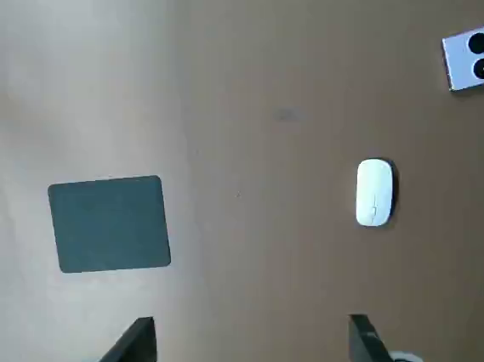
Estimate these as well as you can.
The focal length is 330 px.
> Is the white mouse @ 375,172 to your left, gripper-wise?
no
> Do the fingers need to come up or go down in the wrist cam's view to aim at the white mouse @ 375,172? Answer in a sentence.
Go up to aim at the white mouse @ 375,172.
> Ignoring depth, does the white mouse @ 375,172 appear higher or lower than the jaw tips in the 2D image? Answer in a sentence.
The white mouse @ 375,172 is higher in the 2D image.
